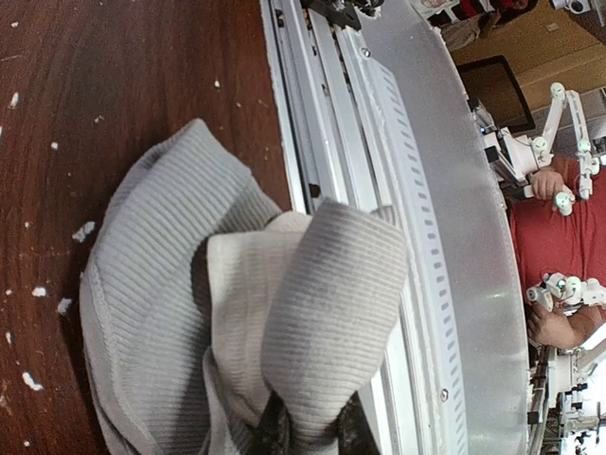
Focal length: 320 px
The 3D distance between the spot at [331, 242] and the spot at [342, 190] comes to 10cm.
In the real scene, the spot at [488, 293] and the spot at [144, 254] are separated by 38cm, point to point.
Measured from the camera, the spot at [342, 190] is 17cm away.
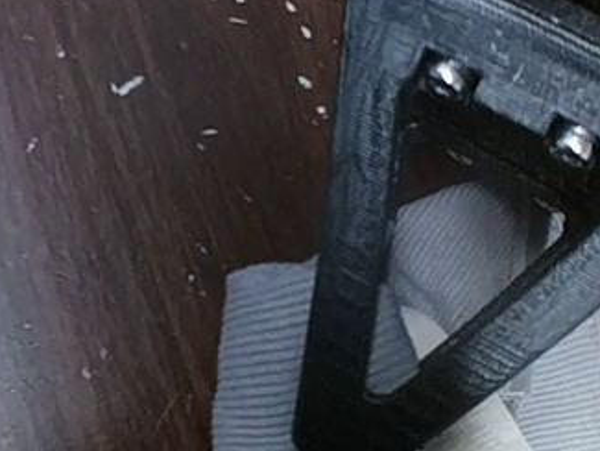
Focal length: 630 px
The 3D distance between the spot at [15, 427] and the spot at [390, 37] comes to 10cm.
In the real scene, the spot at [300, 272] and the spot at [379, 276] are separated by 3cm, point to point.
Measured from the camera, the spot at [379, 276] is 9cm away.
